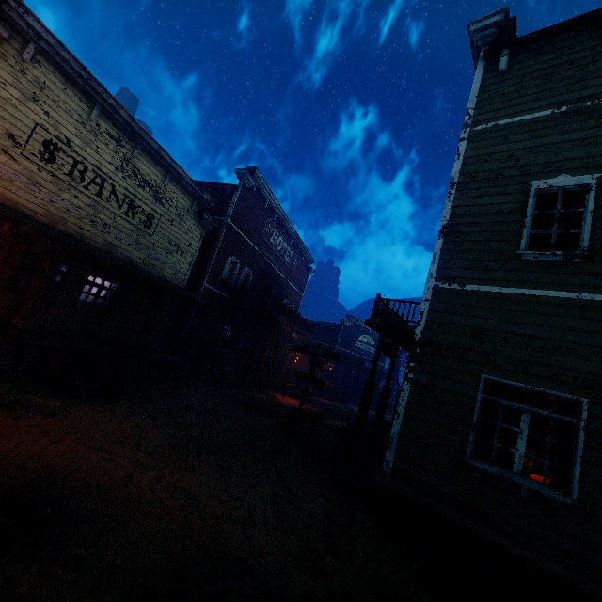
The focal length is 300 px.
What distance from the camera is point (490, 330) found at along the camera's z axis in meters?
5.62

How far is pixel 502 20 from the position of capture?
24.1ft

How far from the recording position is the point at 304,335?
993 inches

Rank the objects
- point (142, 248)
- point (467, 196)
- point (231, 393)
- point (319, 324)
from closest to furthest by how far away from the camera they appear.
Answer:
point (467, 196), point (142, 248), point (231, 393), point (319, 324)

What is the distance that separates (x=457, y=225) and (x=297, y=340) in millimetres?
18086

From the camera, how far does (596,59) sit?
6.08 m

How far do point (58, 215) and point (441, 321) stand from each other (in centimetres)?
1143

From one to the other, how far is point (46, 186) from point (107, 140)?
2.66 meters

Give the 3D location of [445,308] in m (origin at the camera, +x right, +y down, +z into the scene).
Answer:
(2.98, 0.15, 6.22)

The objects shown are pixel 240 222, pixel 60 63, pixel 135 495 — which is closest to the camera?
pixel 135 495

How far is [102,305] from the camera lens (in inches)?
459

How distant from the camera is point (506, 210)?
20.2 ft

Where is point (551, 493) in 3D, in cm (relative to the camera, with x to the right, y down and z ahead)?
(368, 282, 441)

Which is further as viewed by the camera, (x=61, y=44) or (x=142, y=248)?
(x=142, y=248)

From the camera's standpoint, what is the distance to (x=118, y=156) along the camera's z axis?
1081 cm

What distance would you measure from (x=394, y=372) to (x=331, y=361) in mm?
14778

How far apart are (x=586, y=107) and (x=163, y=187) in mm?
13434

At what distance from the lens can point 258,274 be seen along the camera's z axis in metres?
22.2

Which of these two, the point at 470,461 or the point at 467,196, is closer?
the point at 470,461

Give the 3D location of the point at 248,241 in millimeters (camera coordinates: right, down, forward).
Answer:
(-3482, -3984, 20078)

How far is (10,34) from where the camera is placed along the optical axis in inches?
292

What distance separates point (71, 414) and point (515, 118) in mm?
11895

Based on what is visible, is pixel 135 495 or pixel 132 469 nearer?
pixel 135 495
